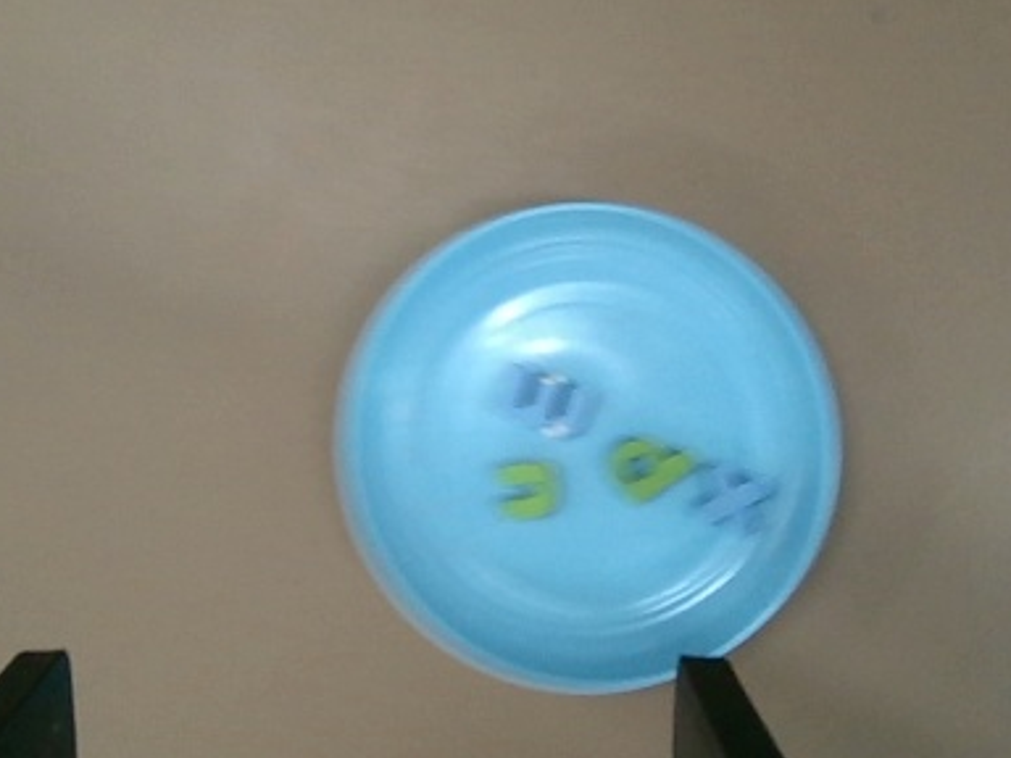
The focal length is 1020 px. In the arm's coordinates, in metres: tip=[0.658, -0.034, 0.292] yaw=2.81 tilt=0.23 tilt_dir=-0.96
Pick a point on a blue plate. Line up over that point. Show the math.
Blue plate: at (591, 422)
Going straight down, the gripper lands at: (537, 500)
Gap right in the picture ~ 0.022 m
Gap up in the picture ~ 0.033 m
Picture right, in the arm's axes = (cos(yaw), sin(yaw)) = (cos(2.81), sin(2.81)) = (-0.946, 0.326)
Picture up, in the arm's axes = (-sin(yaw), cos(yaw)) = (-0.326, -0.946)
Move = gap right * picture right + gap up * picture up = 0.022 * (-0.946, 0.326) + 0.033 * (-0.326, -0.946) = (-0.032, -0.024) m
Target = tip + move = (0.658, -0.034) + (-0.032, -0.024) = (0.626, -0.058) m
Distance to move = sqrt((-0.032)**2 + (-0.024)**2) = 0.040 m
Already lined up (within 0.02 m)? 0.040 >= 0.02, so no
